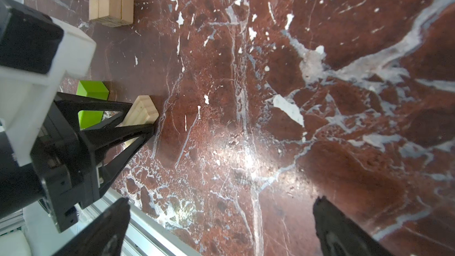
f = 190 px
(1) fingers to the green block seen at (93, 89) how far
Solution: approx. 24.9 centimeters
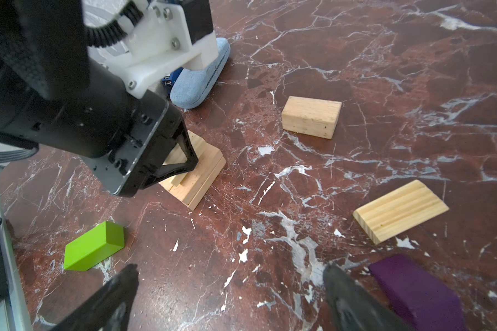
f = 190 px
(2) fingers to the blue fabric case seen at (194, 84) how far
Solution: approx. 28.2 centimeters
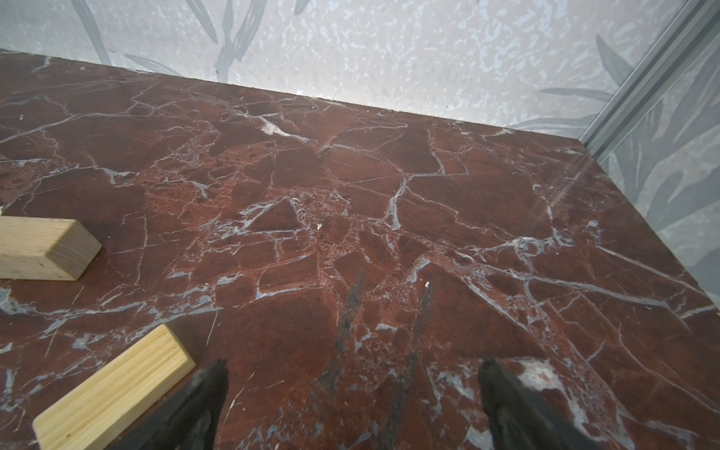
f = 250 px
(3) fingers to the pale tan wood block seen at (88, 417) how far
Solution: approx. 13.5 centimeters
